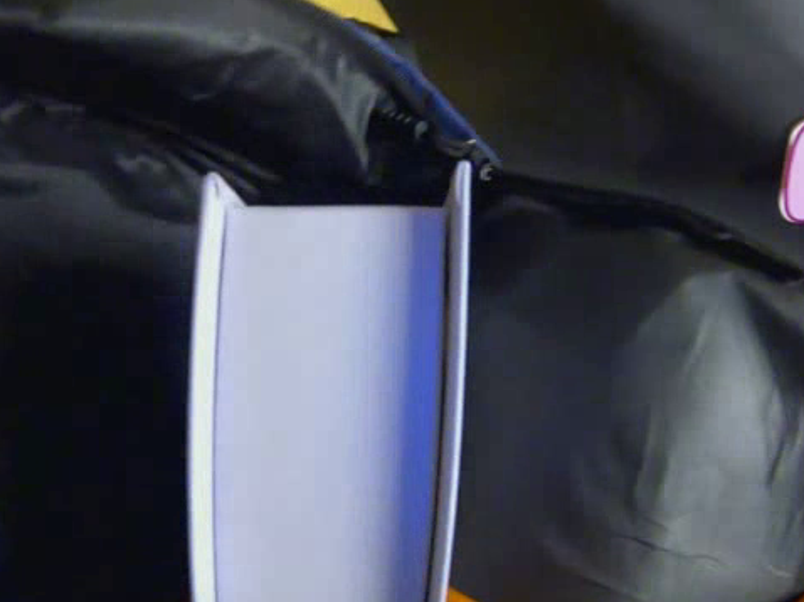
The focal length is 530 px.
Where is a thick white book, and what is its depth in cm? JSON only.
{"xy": [330, 293], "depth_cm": 8.4}
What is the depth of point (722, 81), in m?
0.30
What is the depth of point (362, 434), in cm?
8.2
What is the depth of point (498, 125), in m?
0.49
